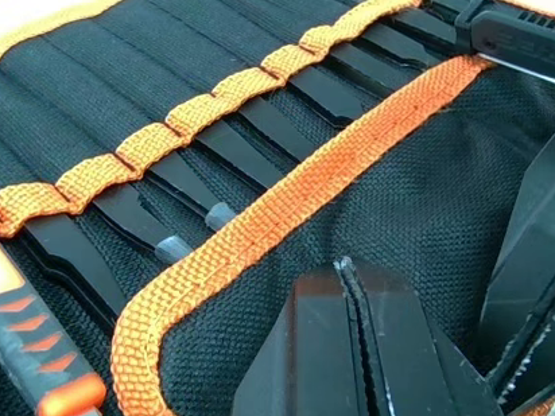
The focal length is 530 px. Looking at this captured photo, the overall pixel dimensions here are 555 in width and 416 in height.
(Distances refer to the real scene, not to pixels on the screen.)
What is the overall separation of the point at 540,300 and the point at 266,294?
0.05 meters

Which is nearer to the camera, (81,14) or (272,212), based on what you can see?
(272,212)

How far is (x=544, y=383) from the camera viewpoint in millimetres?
81

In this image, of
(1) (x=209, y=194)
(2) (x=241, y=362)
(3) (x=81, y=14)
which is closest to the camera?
(2) (x=241, y=362)

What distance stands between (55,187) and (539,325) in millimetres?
100

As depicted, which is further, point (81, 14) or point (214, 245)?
point (81, 14)

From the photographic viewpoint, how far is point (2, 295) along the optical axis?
0.09 m

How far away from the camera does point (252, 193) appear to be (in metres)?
0.12

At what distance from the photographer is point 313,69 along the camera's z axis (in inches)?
5.80

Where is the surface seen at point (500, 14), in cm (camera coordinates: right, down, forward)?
(5.7, -5.0, 13.5)

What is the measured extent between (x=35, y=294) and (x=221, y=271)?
0.108ft

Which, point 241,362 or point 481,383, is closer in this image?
point 481,383

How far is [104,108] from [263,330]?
76 mm

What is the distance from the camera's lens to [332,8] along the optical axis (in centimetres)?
16.5

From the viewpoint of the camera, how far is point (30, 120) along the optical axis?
0.13 meters

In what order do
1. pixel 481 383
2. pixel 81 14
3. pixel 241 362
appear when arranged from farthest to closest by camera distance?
pixel 81 14
pixel 241 362
pixel 481 383

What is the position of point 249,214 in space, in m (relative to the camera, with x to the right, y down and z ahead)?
(-0.006, 0.001, 0.109)

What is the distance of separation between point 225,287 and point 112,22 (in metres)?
0.11

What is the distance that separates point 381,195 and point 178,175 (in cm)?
4.6

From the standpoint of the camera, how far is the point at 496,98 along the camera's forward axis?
13.7 centimetres

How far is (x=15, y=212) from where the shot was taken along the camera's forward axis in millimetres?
107

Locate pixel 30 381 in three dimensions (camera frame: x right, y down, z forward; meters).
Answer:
(-0.039, 0.027, 0.083)

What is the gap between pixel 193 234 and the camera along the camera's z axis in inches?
4.38
